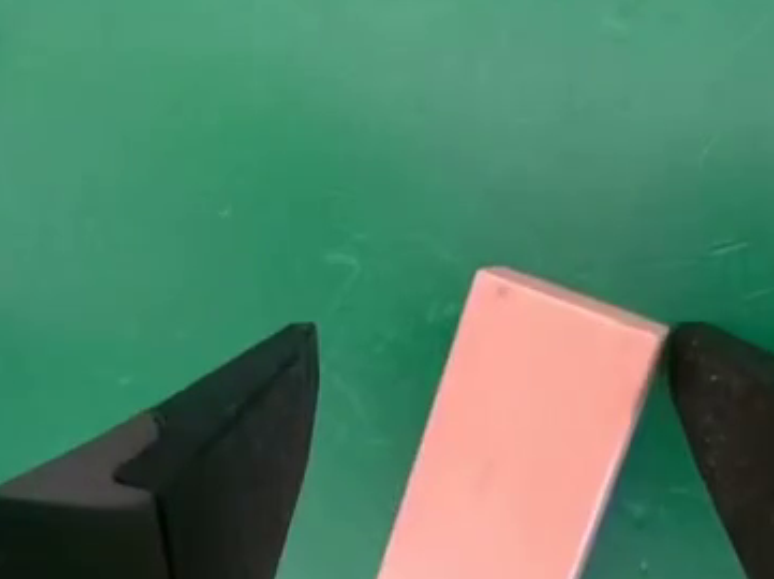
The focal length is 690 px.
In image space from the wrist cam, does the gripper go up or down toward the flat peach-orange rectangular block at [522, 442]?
down
